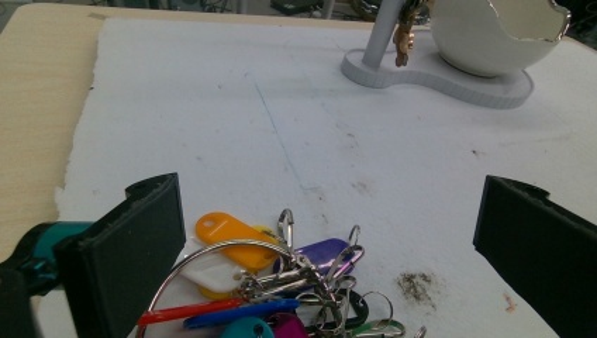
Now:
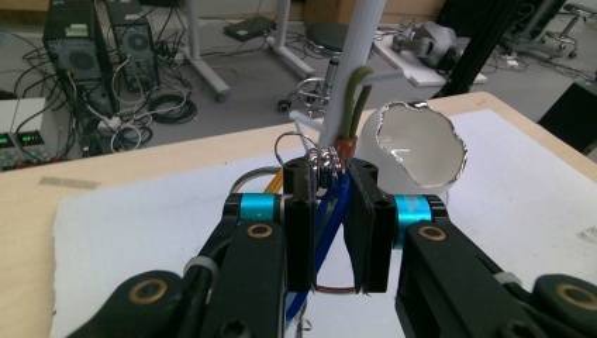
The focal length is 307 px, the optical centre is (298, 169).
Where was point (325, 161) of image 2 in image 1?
moved
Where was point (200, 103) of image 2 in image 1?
hidden
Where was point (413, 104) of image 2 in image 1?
out of view
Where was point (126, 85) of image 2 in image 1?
hidden
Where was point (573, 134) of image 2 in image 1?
out of view
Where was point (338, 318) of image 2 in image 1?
[407, 154]
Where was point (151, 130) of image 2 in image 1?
hidden
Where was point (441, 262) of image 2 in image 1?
on the gripper
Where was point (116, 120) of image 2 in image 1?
hidden
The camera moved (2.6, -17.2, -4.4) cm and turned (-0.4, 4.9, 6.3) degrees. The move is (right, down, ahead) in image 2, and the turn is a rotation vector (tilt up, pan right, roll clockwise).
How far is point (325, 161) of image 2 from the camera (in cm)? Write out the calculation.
Same point in image 1: it moved, so can't triangulate
Depth by eye ~ 12.1 cm
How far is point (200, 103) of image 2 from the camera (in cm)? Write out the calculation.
Same point in image 1: hidden, so can't triangulate
Depth by eye ~ 159.4 cm
